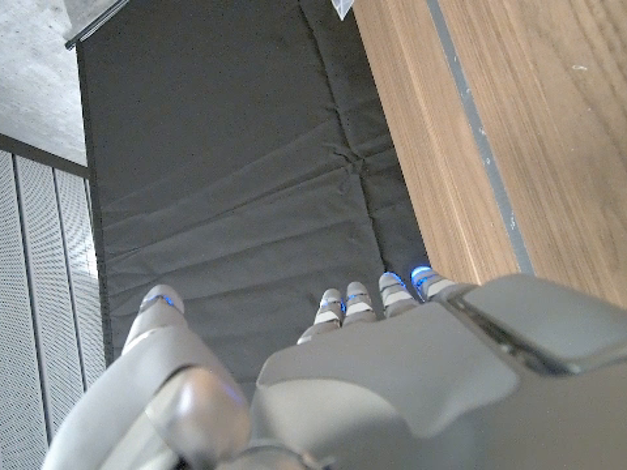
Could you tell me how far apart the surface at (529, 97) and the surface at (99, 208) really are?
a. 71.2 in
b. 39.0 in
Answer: b. 39.0 in
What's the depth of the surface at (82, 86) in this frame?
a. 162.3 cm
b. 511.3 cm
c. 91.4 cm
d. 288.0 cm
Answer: c. 91.4 cm
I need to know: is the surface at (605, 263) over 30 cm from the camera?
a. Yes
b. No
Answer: b. No
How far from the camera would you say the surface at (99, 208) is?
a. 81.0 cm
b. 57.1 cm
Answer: a. 81.0 cm
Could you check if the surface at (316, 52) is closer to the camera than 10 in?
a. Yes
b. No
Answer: b. No
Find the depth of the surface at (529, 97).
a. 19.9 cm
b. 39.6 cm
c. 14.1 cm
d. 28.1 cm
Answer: a. 19.9 cm
